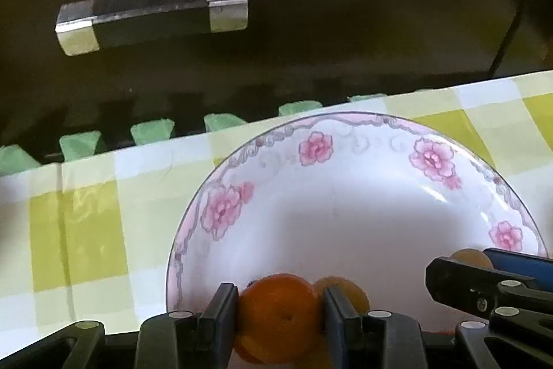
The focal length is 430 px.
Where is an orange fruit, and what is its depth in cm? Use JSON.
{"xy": [280, 315], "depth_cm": 14.2}
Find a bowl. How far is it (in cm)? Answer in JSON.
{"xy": [354, 195], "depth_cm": 22.5}
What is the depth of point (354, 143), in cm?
22.5
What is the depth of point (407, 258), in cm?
21.2
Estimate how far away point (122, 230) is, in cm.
21.5
